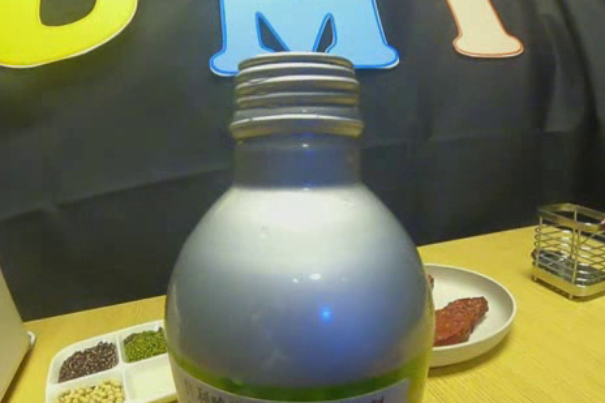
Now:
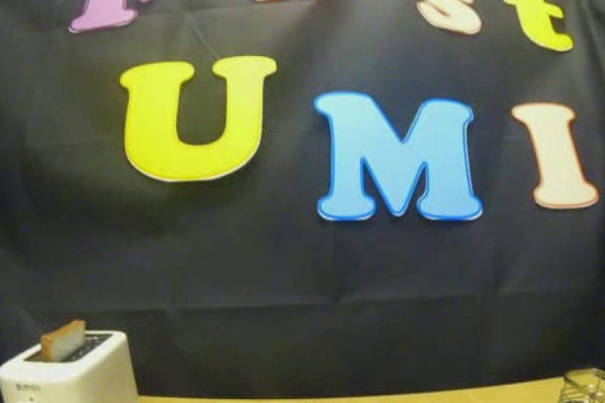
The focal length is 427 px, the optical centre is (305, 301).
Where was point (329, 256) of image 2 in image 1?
[227, 114]
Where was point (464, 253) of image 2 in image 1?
[385, 102]
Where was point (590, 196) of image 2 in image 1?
[514, 47]
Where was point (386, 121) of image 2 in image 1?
out of view
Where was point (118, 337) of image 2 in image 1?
out of view
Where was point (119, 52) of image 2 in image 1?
out of view
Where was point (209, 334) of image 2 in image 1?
[98, 231]
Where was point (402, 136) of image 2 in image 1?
out of view
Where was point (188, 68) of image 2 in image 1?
out of view
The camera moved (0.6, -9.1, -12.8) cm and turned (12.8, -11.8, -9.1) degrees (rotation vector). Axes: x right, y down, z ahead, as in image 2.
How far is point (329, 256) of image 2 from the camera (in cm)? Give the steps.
Match in image 1: (227, 114)
Lens distortion: too large to triangulate
Depth by eye ≈ 78.8 cm
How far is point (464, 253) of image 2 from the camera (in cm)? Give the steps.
Match in image 1: (385, 102)
Lens distortion: too large to triangulate
Depth by eye ≈ 81.1 cm
